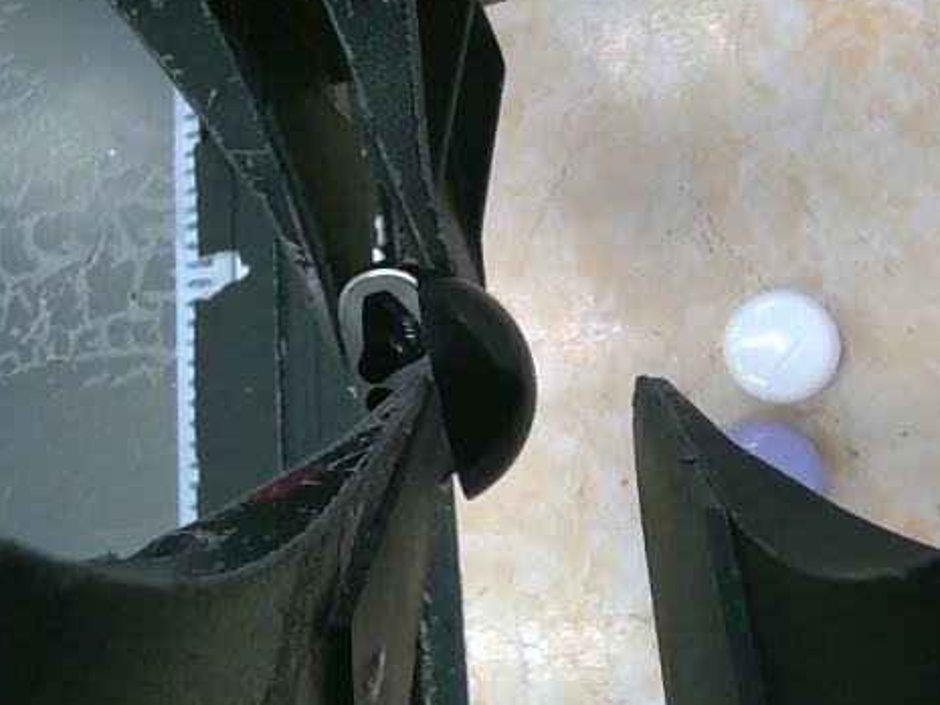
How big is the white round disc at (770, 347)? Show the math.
Physical span ≈ 4.8 cm
Opposite edges: (724, 347), (839, 347)
Span in the image = 839 − 724 = 115 px
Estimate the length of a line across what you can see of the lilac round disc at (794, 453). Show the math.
Physical span ≈ 4.0 cm
Opposite edges: (740, 422), (826, 472)
Span in the image = √((826 − 740)² + (472 − 422)²) = 99 px
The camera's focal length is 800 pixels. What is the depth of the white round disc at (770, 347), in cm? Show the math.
Distance from the camera = focal length × physical span ÷ span in the image = 800 × 4.8 ÷ 115 = 33.4 cm
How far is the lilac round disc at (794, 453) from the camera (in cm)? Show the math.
Distance from the camera = focal length × physical span ÷ span in the image = 800 × 4.0 ÷ 99 = 32.3 cm
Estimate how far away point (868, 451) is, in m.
0.341
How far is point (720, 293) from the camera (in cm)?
36.5
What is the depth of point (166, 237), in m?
0.445
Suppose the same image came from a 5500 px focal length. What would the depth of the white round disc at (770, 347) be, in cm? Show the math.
Distance from the camera = focal length × physical span ÷ span in the image = 5500 × 4.8 ÷ 115 = 229.6 cm
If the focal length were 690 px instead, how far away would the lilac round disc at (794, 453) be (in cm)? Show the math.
Distance from the camera = focal length × physical span ÷ span in the image = 690 × 4.0 ÷ 99 = 27.9 cm
